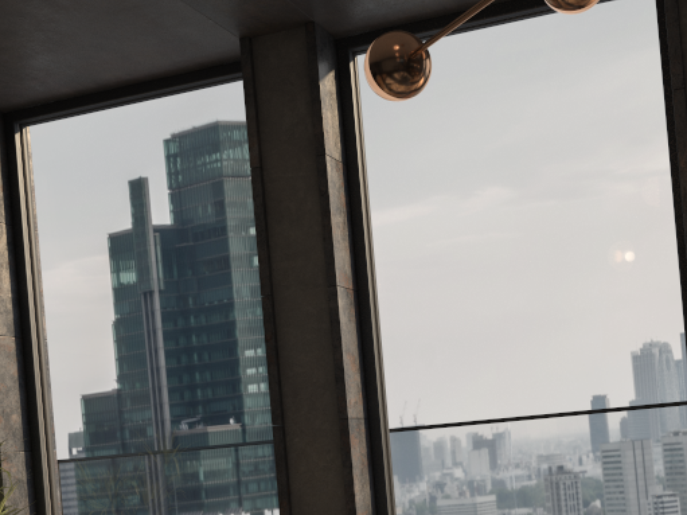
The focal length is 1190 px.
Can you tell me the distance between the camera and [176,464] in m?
5.94

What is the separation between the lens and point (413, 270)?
18.4 ft

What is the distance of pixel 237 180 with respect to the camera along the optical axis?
600 centimetres

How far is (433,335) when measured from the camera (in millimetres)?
5519

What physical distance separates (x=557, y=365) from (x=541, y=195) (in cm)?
76

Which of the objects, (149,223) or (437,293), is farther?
(149,223)

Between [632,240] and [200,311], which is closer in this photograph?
[632,240]

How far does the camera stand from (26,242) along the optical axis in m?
6.41

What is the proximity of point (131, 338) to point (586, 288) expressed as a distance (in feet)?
7.68

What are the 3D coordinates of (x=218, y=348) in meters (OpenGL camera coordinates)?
(-0.62, -0.46, -5.93)

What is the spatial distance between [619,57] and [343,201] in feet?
4.51

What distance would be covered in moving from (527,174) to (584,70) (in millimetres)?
504

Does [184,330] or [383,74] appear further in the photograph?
[184,330]

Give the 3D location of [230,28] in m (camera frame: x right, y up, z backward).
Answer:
(-0.51, 1.02, -5.62)

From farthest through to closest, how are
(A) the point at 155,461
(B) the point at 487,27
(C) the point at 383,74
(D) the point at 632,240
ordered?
(A) the point at 155,461 > (B) the point at 487,27 > (D) the point at 632,240 > (C) the point at 383,74

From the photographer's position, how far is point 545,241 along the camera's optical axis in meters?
5.38

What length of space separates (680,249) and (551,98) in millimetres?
904

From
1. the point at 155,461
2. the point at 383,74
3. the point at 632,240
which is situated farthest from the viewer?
the point at 155,461

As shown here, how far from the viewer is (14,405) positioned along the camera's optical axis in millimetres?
6159

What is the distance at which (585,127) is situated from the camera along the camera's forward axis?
17.7 feet

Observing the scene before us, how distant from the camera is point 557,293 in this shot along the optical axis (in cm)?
533

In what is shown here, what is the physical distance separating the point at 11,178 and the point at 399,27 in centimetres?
224

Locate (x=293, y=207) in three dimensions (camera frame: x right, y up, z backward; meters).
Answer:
(-0.23, 0.22, -5.57)
